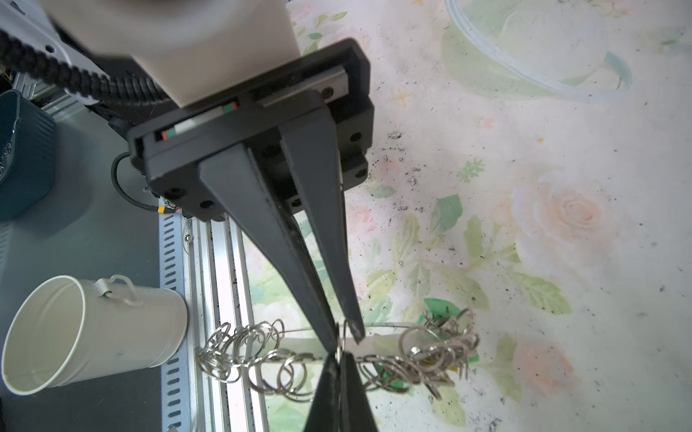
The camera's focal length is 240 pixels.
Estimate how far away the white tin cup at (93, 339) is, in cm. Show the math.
Physical size ≈ 9.4 cm
Edge pixels: (80, 279), (102, 376)
Size in the image = √((102 - 80)² + (376 - 279)²) = 99 px
Depth = focal length · physical size / size in the image = 240 · 9.4 / 99 = 22.8 cm
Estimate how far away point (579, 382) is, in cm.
21.5
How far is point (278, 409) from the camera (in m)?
0.264
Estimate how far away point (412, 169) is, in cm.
31.1
